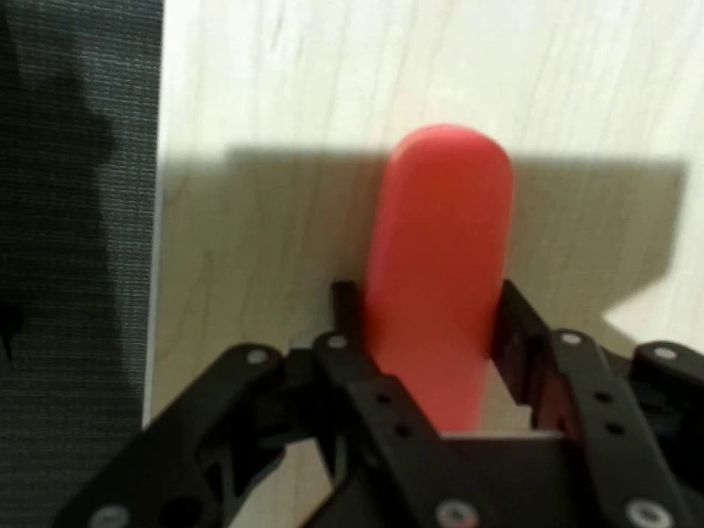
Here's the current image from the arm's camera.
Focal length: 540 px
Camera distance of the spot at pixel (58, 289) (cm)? Maybe 94.1 centimetres.
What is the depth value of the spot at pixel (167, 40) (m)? About 0.138 metres.
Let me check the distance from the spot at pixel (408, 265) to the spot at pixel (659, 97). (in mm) My estimate is 100 millimetres.
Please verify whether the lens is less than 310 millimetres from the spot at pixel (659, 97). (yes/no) yes
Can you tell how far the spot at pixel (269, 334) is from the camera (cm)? The camera is 17.1 centimetres from the spot at pixel (269, 334).
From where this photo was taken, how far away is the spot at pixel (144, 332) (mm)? Approximately 1002 millimetres.
